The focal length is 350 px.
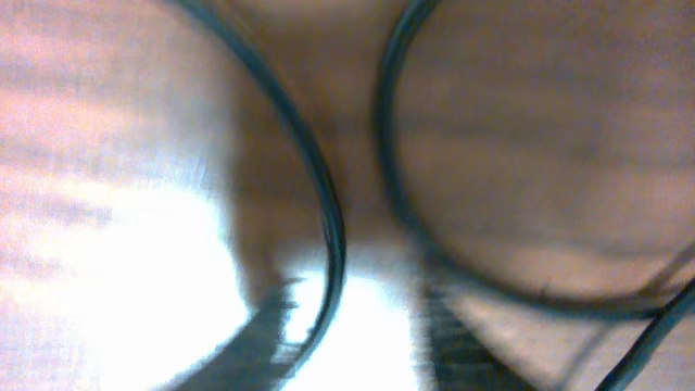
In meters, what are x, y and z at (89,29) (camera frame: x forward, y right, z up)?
(0.073, -0.053, 0.034)

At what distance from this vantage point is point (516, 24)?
77mm

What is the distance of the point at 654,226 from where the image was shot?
0.094m

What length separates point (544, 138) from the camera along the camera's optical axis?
0.279 ft

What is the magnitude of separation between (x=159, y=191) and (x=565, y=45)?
10.0 cm

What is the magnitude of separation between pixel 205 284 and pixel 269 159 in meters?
0.038

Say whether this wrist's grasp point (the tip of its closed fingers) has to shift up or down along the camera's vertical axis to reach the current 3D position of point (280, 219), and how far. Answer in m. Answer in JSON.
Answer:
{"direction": "up", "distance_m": 0.028}

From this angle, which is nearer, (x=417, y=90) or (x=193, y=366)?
(x=417, y=90)

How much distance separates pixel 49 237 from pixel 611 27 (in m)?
0.141

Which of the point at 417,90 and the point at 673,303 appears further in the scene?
the point at 673,303

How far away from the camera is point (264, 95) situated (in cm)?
7.9

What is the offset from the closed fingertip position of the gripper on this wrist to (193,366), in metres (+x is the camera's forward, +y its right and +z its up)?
(0.006, -0.043, -0.015)

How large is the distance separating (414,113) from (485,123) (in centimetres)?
1.7

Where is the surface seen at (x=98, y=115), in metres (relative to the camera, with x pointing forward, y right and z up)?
(0.078, -0.055, 0.017)

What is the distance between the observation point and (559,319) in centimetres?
10.2

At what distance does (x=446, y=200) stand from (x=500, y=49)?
0.037 metres

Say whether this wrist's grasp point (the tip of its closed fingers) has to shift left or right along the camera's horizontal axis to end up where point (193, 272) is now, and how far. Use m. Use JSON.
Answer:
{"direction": "left", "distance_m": 0.039}

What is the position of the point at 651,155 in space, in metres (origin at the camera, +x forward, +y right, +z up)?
(0.088, 0.077, 0.010)

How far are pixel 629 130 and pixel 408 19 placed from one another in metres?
0.061

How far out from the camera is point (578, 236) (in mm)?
94

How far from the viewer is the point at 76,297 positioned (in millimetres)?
91

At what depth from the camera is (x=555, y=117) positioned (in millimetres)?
84

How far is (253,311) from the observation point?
96 millimetres

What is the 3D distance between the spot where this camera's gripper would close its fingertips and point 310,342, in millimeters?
13
